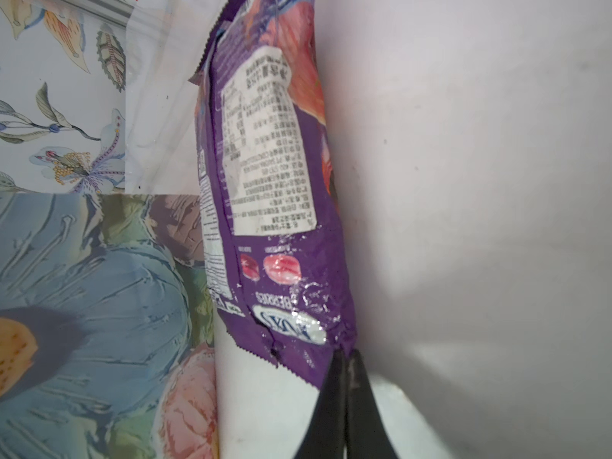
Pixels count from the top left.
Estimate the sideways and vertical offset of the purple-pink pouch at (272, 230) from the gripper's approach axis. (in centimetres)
Left 2.4 centimetres and up 4.2 centimetres

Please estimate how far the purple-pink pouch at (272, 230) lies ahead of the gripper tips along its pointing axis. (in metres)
0.020 metres

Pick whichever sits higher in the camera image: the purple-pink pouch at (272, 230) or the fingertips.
The purple-pink pouch at (272, 230)

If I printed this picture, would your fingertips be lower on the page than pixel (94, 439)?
No

